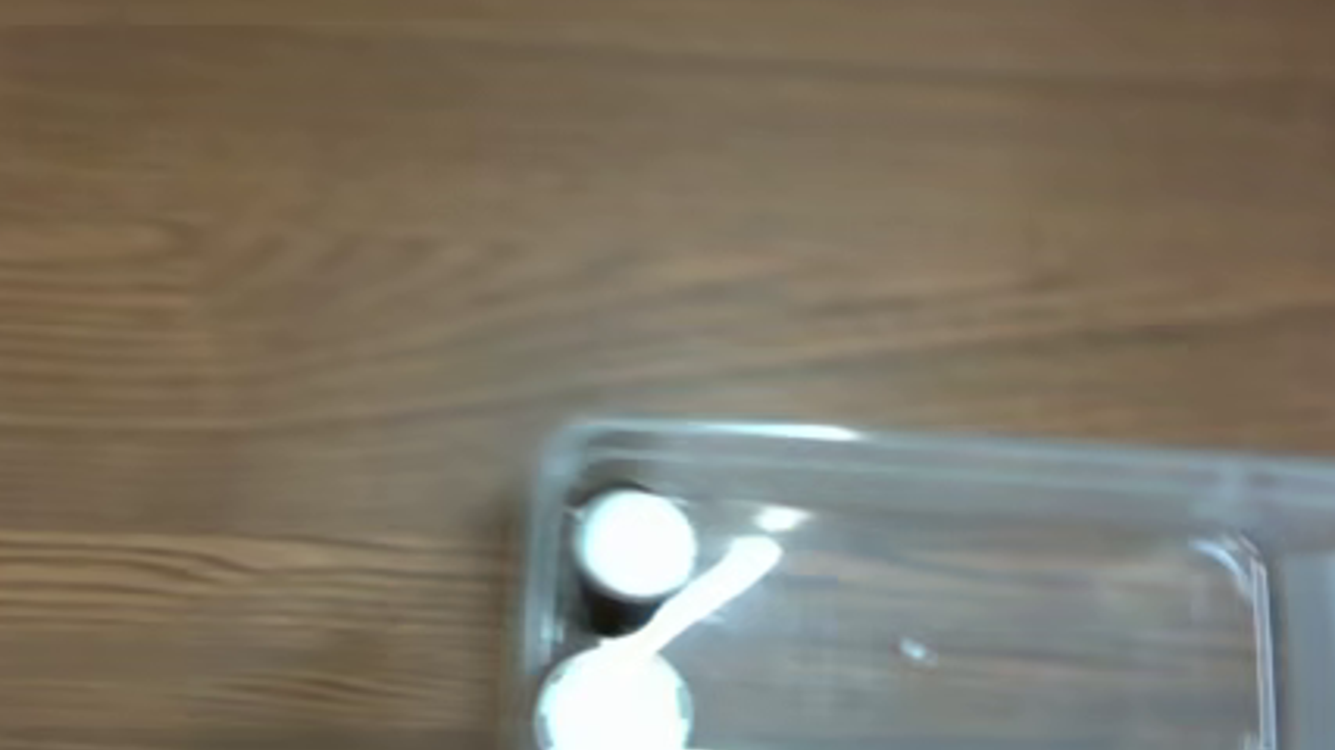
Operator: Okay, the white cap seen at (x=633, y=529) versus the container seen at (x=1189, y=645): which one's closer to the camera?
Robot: The white cap
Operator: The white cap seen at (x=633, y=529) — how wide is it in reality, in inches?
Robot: Approximately 1.3 inches
